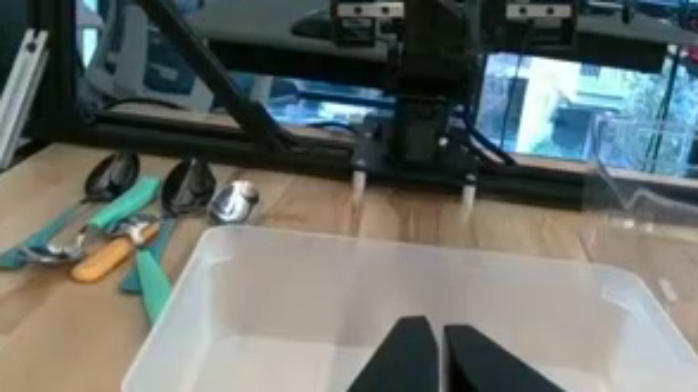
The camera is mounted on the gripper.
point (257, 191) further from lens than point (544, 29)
yes
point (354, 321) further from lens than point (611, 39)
no
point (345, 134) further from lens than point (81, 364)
yes
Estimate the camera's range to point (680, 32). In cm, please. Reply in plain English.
About 115.8 cm.
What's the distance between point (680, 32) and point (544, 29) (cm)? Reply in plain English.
I get 68.3 cm.
